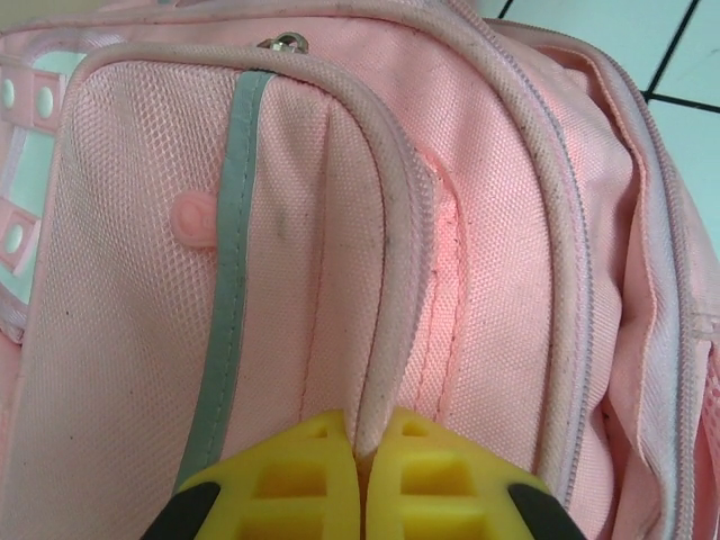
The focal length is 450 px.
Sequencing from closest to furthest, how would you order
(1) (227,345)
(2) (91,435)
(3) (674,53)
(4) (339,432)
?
(4) (339,432) < (1) (227,345) < (2) (91,435) < (3) (674,53)

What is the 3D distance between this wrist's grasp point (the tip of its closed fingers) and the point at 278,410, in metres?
0.020

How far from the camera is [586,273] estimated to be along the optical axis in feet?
0.311

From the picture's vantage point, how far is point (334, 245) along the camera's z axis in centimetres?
9.0

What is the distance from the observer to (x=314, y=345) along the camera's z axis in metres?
0.094

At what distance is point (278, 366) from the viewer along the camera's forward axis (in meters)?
0.098

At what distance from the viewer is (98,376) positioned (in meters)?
0.123

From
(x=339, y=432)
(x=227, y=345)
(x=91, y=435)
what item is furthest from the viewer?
(x=91, y=435)

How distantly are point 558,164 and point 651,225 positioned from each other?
0.038 m

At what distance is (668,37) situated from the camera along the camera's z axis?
9.67 inches

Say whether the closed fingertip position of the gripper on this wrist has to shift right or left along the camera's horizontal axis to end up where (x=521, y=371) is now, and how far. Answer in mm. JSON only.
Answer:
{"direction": "right", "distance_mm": 32}

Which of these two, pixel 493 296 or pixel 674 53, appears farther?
pixel 674 53

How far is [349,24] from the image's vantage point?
115 millimetres

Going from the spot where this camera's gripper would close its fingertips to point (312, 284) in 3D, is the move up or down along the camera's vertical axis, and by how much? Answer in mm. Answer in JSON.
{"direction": "up", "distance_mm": 32}

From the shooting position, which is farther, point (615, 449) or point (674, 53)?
point (674, 53)

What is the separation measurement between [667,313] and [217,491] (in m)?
0.107

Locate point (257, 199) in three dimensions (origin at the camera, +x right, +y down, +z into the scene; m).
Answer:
(-0.023, -0.016, 0.100)

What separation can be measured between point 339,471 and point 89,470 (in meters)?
0.096

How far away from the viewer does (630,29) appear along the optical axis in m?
0.254

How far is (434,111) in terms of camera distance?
99 mm

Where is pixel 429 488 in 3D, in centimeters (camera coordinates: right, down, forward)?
(1.1, 3.5, 7.1)

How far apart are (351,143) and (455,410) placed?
0.186ft

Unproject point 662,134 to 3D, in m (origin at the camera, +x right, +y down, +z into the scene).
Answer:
(0.158, -0.072, 0.229)

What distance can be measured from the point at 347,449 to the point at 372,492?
0.50 inches

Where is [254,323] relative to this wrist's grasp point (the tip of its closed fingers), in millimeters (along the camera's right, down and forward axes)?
(-25, -23, 7)

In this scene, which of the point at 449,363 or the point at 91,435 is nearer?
the point at 449,363

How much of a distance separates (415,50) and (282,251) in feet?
0.195
